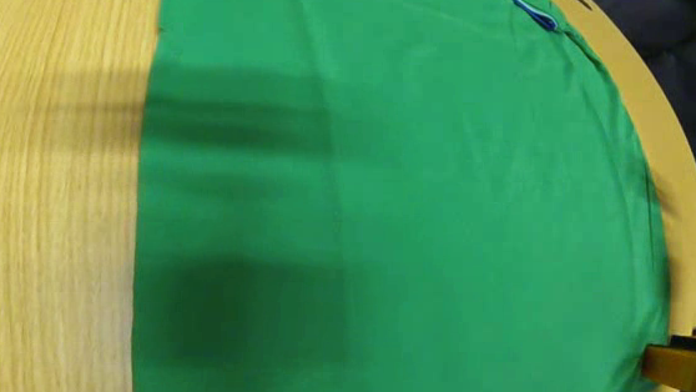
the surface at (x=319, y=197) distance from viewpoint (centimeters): 15.5
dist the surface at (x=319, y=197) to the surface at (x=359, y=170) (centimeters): 2.3
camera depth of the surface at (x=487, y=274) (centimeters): 17.4
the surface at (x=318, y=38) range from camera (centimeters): 18.9
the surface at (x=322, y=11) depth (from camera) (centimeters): 19.9
